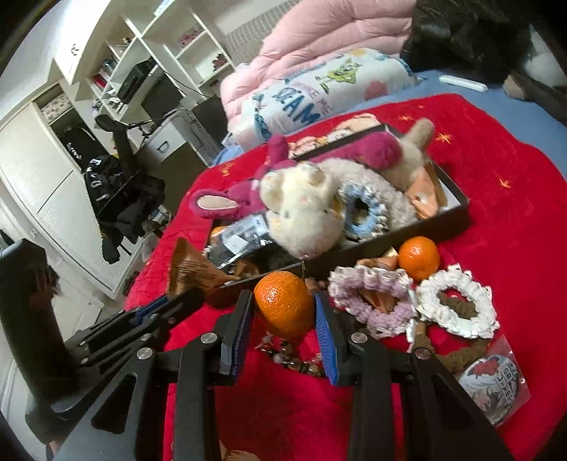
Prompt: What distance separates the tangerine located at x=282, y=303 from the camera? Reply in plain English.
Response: Maybe 0.107 m.

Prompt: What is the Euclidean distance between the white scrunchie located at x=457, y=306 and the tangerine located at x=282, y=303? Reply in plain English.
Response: Best guess: 0.132 m.

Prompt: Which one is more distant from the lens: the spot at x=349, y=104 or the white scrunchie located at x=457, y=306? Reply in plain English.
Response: It would be the spot at x=349, y=104.

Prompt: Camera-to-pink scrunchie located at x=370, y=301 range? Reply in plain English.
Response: That's 0.160 m.

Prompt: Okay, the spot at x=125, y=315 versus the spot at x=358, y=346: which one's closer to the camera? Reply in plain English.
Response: It looks like the spot at x=358, y=346 is nearer.

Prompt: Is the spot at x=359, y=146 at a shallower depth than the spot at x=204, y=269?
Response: no

